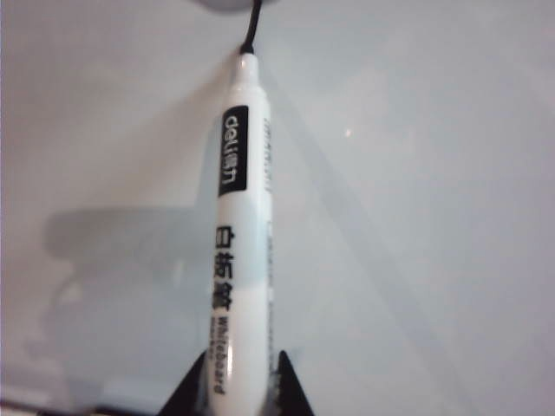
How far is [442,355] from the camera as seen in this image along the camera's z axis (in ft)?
0.884

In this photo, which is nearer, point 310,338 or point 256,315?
point 256,315

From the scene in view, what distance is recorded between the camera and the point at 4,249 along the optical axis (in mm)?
276

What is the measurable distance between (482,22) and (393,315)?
236 millimetres

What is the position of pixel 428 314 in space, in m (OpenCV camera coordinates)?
(0.102, 0.075, 0.275)

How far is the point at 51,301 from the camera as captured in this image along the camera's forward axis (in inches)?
11.04

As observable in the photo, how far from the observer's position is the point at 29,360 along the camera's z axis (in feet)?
1.004

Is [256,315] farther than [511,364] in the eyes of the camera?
No

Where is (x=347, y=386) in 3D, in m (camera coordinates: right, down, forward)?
(0.045, 0.125, 0.275)

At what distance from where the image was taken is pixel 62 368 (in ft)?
1.009

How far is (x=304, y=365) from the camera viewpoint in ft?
0.878

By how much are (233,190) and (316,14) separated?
24.0 cm

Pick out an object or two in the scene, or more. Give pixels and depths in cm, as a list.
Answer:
- white marker pen (238, 217): 10.8 cm

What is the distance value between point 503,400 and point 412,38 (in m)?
0.271

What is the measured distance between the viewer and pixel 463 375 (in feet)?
0.881

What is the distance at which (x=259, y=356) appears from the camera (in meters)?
0.092

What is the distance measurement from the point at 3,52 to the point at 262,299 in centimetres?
30.1
